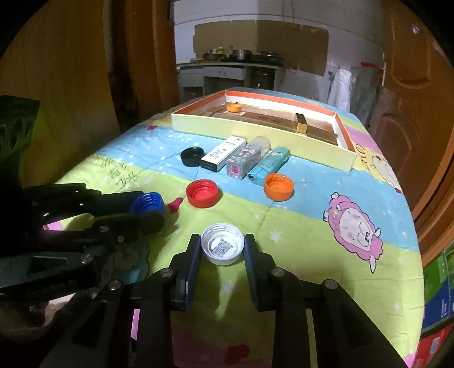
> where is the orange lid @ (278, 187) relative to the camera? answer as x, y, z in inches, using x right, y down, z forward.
(2.2, -0.3, 6.8)
